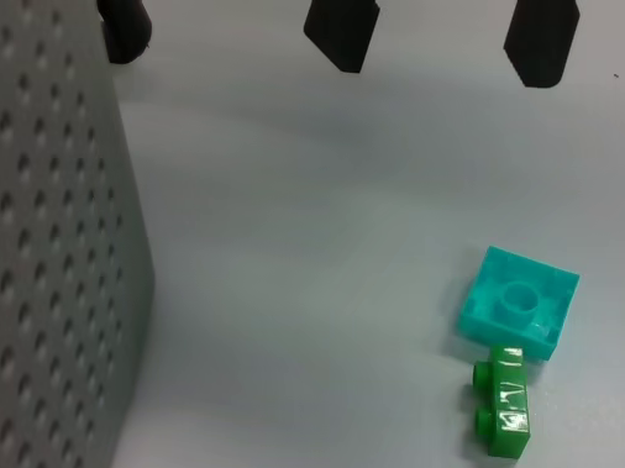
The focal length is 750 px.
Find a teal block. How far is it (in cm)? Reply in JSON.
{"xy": [520, 296], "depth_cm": 25.2}
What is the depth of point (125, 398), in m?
0.224
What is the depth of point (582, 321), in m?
0.258
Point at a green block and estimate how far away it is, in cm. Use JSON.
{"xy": [500, 419], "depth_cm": 22.0}
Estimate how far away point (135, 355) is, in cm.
23.0
